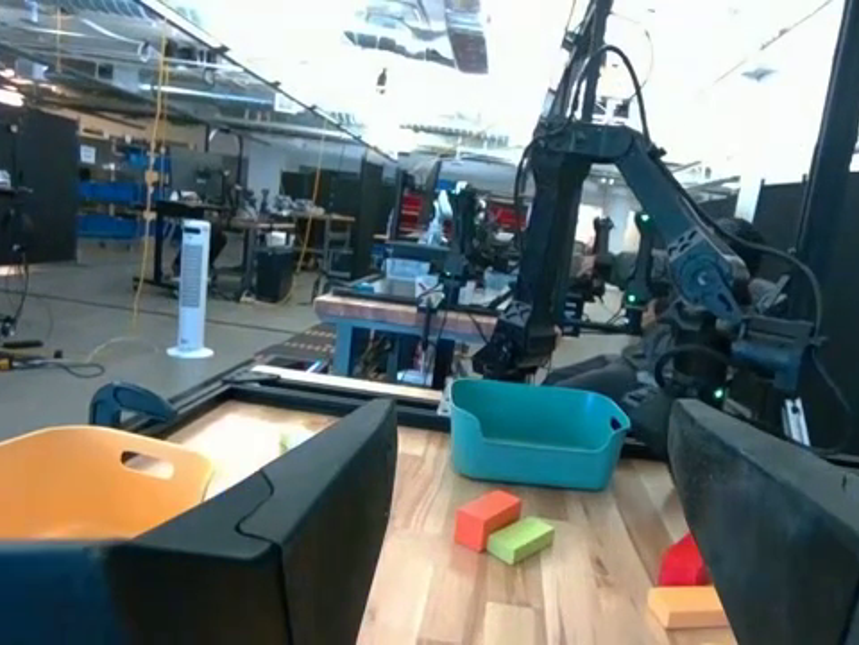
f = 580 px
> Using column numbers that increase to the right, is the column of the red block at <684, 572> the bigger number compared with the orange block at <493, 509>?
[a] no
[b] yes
b
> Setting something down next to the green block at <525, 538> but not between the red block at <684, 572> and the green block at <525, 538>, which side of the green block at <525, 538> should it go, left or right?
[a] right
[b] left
b
